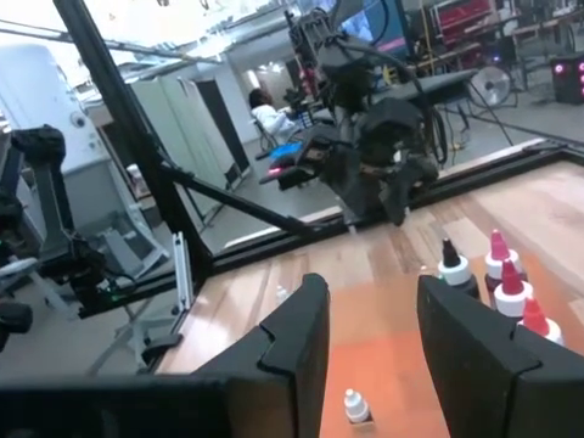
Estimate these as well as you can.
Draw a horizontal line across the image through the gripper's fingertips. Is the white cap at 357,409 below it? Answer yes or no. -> yes
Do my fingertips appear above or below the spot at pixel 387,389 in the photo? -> above
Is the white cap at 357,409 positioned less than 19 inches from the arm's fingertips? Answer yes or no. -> yes
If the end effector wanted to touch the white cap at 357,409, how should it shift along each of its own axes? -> right: 0.3 inches, down: 7.9 inches and forward: 5.9 inches
